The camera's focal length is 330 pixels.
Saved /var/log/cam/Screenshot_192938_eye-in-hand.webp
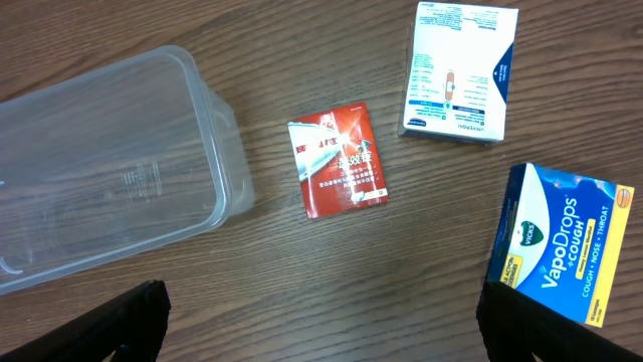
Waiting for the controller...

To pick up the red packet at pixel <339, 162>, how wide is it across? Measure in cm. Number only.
6.8
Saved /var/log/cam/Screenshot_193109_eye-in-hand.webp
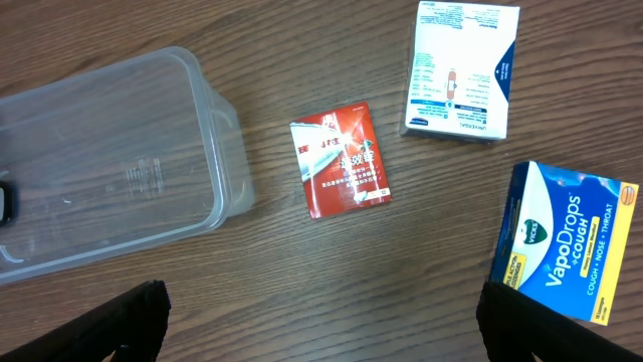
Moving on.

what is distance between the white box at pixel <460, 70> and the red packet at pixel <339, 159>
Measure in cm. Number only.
12.0
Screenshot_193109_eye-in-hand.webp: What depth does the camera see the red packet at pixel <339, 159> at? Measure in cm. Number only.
27.6
